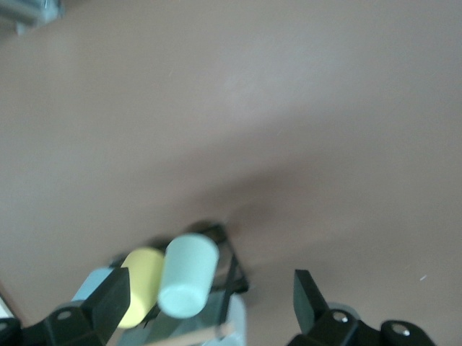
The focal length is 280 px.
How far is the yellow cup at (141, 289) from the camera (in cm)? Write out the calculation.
Actual size: about 9.6 cm
Edges: (140, 322), (143, 247)
Size in the image = sqrt((143 - 140)^2 + (322 - 247)^2) = 75 px
Distance = focal length * actual size / size in the image = 280 * 9.6 / 75 = 35.8 cm
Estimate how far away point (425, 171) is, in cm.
42.6
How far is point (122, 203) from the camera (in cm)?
48.7
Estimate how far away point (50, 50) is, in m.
0.44
